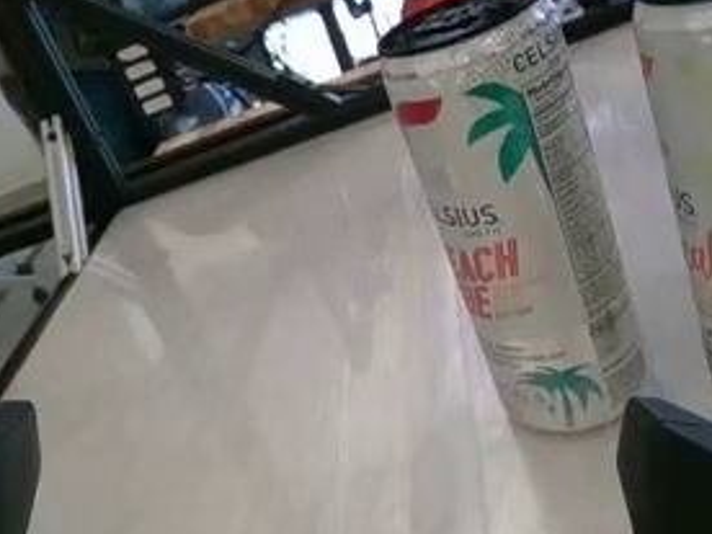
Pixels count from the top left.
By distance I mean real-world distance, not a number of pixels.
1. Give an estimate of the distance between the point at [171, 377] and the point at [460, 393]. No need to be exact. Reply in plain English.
Best guess: 191 mm.
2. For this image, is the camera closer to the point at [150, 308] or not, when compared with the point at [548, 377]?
no
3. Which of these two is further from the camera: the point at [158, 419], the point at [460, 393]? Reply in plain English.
The point at [158, 419] is the farther one.
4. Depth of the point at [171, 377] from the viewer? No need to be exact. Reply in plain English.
Roughly 494 mm.
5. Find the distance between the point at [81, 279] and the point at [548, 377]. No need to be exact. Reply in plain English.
Best guess: 487 mm.
